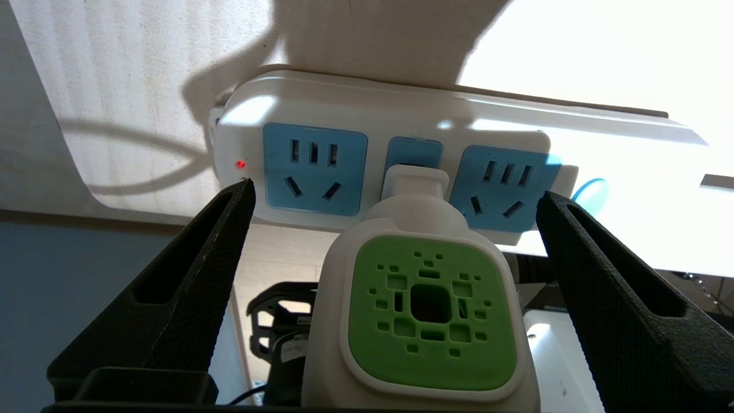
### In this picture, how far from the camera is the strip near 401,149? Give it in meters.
~0.123 m.

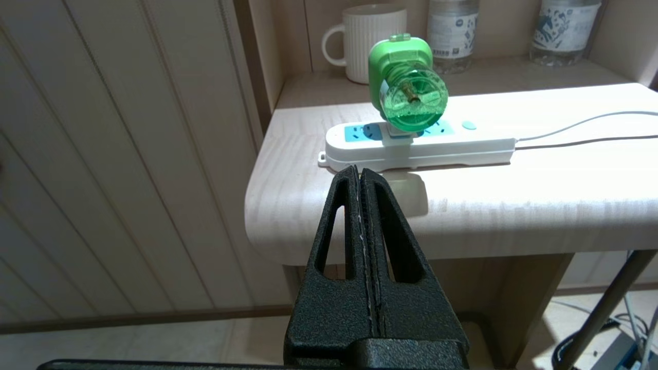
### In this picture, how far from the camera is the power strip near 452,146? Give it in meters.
~0.289 m.

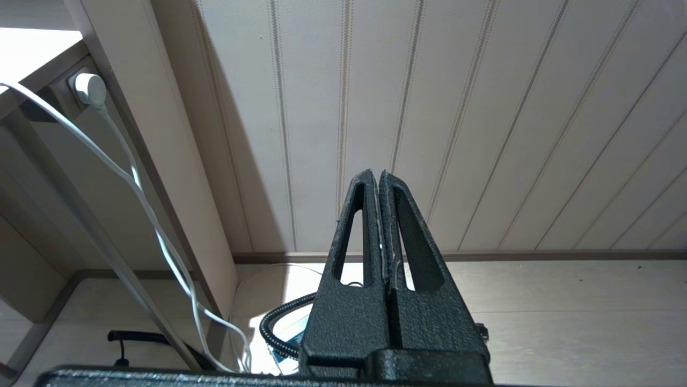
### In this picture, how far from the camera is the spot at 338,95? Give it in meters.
~0.639 m.

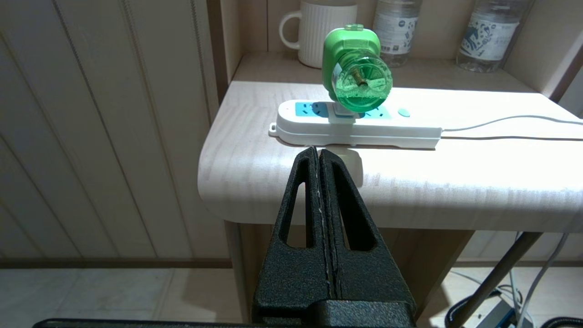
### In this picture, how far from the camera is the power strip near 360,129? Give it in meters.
~0.292 m.

